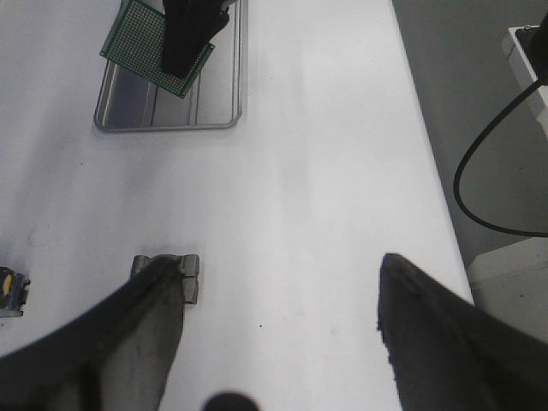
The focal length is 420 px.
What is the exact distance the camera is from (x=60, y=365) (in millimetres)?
66

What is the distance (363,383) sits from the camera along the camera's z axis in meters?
0.306

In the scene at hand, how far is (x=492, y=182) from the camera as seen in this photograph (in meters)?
1.268

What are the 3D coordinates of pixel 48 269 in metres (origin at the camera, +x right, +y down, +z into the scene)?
(-0.188, 0.069, 0.352)

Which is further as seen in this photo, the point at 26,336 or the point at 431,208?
the point at 431,208

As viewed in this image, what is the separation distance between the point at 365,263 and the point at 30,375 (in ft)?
1.015

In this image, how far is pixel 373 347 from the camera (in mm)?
318

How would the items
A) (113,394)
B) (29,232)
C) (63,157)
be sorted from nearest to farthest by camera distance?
(113,394), (29,232), (63,157)

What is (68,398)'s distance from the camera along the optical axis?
63 millimetres

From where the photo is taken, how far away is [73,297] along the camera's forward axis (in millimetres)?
341

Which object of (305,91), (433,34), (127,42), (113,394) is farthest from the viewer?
(433,34)

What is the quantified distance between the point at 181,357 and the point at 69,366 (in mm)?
274

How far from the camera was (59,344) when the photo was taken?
2.85 inches

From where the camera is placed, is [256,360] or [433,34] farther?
[433,34]

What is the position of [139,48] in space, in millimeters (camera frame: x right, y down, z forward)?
(-109, -111, 340)

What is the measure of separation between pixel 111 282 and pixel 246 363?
0.128 m

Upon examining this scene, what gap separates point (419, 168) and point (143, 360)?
0.349 m

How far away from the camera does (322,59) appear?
1.527 feet

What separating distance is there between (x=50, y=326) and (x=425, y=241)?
1.016 ft

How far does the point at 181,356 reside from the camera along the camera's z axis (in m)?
0.318

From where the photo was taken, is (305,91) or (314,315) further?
(305,91)

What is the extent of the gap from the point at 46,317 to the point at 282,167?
231mm

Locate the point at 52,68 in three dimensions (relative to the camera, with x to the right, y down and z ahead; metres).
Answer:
(-0.244, -0.130, 0.465)
